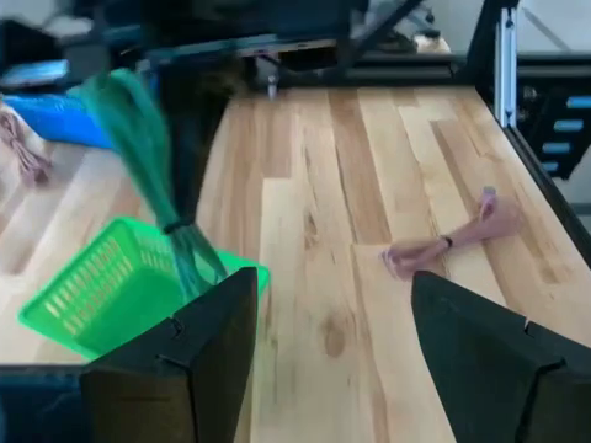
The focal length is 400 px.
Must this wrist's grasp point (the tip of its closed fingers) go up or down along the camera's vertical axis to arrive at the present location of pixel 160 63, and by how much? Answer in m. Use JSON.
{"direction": "up", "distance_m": 0.093}

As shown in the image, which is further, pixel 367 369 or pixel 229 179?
pixel 229 179

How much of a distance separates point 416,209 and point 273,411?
254 millimetres

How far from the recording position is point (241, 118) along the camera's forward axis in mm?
556

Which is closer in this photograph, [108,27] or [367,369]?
[108,27]

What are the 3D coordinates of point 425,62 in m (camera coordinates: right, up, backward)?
(0.205, 0.252, -0.628)

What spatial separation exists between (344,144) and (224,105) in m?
0.317

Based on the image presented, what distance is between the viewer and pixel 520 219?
0.419 metres

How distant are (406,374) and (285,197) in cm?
22.5

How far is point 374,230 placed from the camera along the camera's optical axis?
0.412 metres

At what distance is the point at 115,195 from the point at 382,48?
48.1cm

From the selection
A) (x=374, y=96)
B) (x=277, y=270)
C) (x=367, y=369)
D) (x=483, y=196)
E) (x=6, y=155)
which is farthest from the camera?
(x=374, y=96)

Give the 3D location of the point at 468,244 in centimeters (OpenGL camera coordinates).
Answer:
(17.4, -2.3, -39.7)

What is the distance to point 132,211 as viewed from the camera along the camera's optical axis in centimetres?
43.6

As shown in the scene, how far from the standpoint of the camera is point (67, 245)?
1.322 ft

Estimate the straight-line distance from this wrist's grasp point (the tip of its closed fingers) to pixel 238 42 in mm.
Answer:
129

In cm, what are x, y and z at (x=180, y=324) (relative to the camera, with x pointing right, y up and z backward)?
(-2.1, -1.9, -7.3)

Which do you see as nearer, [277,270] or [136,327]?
[136,327]

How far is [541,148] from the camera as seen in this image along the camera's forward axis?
67.5cm

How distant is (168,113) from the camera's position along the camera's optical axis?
0.622 ft

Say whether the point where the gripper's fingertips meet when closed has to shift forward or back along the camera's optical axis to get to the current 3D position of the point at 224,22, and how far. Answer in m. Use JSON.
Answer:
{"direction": "forward", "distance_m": 0.067}

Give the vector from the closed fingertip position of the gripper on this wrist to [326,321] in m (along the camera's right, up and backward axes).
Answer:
(0.015, -0.066, -0.232)

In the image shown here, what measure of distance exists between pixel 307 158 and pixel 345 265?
16.7 cm

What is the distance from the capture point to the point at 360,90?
1.991 ft

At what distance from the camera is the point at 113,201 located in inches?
17.55

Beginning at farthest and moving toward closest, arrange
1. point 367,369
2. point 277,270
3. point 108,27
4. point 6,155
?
point 6,155 > point 277,270 > point 367,369 > point 108,27

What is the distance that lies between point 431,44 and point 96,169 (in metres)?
0.548
